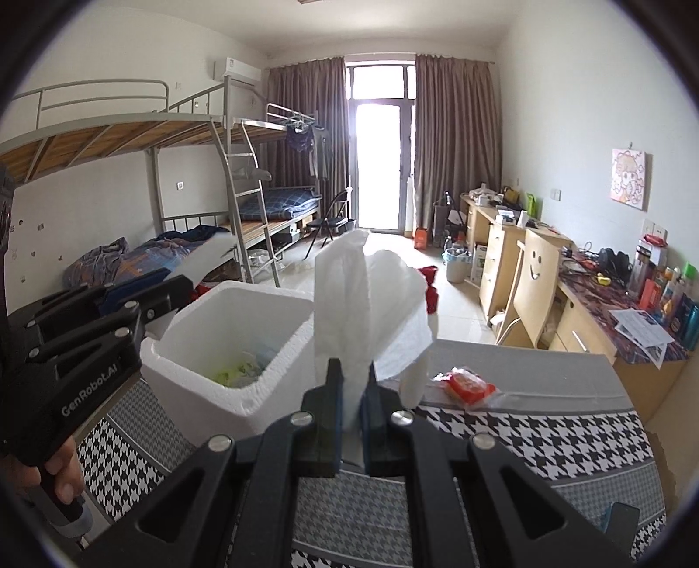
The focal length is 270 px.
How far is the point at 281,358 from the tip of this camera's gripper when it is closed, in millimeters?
101

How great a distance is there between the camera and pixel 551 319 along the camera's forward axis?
84.6cm

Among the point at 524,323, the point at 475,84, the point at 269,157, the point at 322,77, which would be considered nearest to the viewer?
the point at 524,323

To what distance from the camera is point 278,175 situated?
366.2 cm

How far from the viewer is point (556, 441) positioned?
0.254 meters

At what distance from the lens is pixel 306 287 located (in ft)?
7.757

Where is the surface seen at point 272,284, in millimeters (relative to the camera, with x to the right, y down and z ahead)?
(-706, -122, 2368)

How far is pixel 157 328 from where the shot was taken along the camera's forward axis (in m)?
0.138

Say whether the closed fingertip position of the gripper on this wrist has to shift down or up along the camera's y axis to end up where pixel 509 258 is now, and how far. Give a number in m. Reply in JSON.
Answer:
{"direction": "up", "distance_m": 0.296}

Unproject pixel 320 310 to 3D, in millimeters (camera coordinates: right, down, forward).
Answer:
(-15, 6, 134)

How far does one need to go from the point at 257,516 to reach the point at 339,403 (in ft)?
0.173

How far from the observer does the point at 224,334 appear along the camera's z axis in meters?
0.335

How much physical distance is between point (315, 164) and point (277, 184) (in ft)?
2.939

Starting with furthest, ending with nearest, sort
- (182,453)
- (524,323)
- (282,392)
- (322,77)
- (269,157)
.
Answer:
(269,157)
(322,77)
(524,323)
(182,453)
(282,392)

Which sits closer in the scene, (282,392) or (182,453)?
(282,392)

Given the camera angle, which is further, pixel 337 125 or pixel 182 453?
pixel 337 125

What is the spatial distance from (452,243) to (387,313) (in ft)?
9.406

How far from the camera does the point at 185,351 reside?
268 millimetres

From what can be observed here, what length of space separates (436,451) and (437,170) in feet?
12.130

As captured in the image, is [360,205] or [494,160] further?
[360,205]

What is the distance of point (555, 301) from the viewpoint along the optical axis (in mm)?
851

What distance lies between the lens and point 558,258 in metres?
0.734

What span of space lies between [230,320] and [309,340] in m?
0.164

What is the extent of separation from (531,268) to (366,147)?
10.344 ft

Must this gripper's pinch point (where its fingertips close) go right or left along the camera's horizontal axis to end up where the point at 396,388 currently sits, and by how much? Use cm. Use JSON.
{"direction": "right", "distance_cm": 6.8}

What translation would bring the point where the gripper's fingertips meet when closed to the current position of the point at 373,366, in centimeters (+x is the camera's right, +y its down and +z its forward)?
(0.9, -0.8, -2.2)

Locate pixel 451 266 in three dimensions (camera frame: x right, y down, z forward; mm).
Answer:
(964, -293, 2410)
